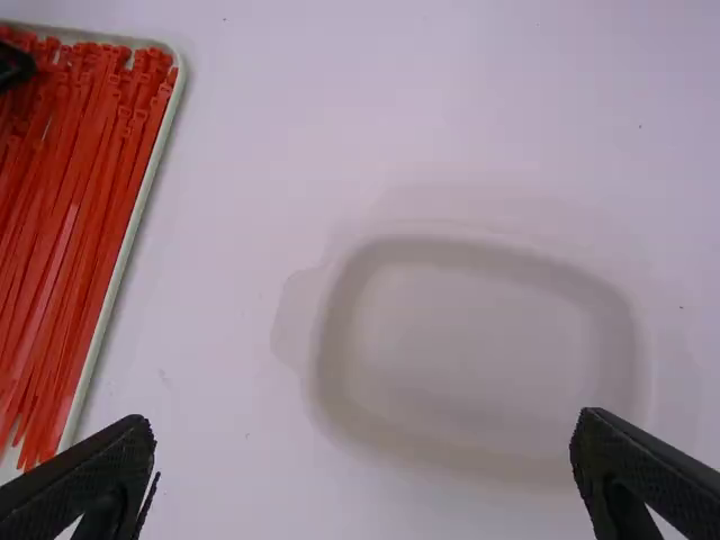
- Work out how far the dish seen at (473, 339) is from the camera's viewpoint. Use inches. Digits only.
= 11
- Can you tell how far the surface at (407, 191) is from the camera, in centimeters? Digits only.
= 32
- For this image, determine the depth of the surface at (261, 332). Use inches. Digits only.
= 12
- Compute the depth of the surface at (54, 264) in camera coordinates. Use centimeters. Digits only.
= 33
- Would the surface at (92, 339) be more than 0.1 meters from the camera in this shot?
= yep
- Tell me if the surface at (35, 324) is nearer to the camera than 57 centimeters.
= yep
